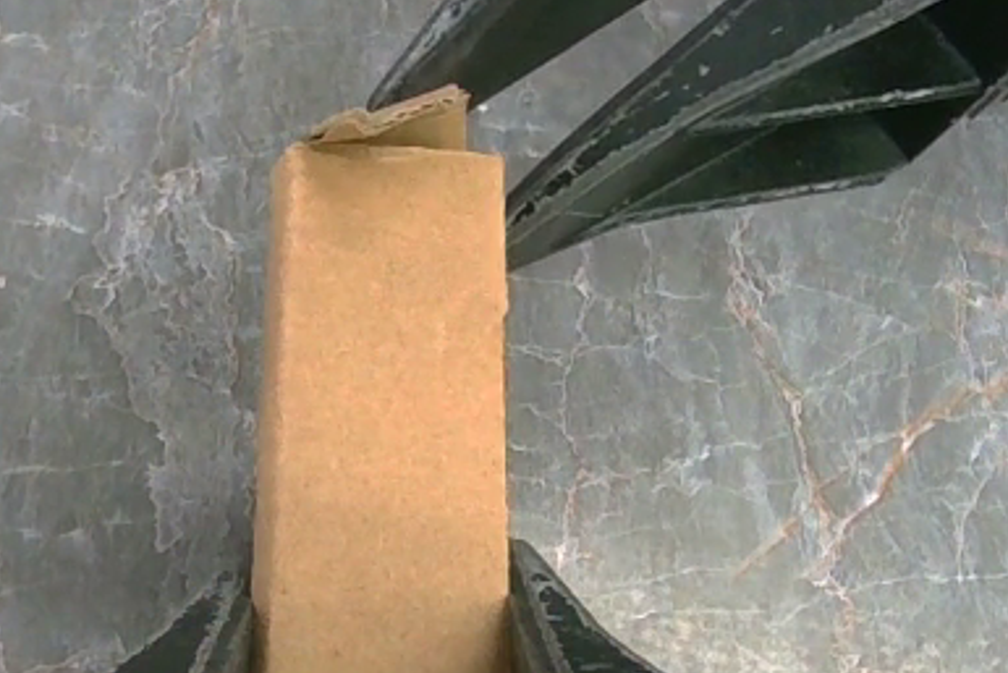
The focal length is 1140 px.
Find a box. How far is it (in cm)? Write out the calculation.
Location: (383, 522)
Edge pixels: (257, 479), (504, 479)
Size in the image = 504 − 257 = 247 px
Real size ≈ 2.7 cm
Distance from the camera = focal length × real size / size in the image = 1140 × 2.7 / 247 = 12.5 cm
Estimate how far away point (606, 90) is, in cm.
30.0
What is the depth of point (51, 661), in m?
0.241
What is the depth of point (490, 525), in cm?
12.2
